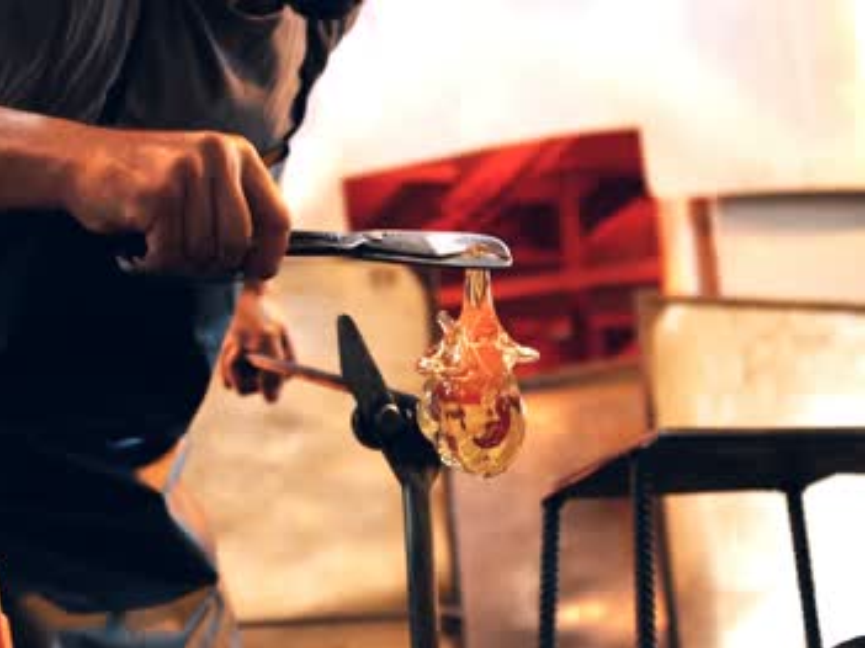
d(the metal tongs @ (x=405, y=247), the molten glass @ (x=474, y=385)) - 12 cm.
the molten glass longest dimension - 13 cm.
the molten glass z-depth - 146 cm.
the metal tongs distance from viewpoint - 140 cm.
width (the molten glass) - 6 cm.
